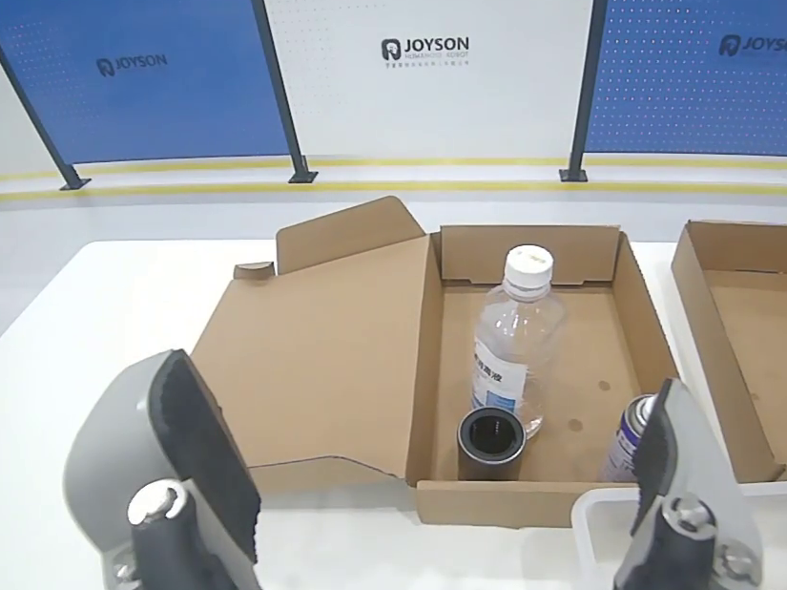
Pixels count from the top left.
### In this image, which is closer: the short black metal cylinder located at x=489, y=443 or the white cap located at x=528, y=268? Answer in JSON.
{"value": "white cap"}

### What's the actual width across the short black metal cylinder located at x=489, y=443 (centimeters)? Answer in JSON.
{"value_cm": 5.0}

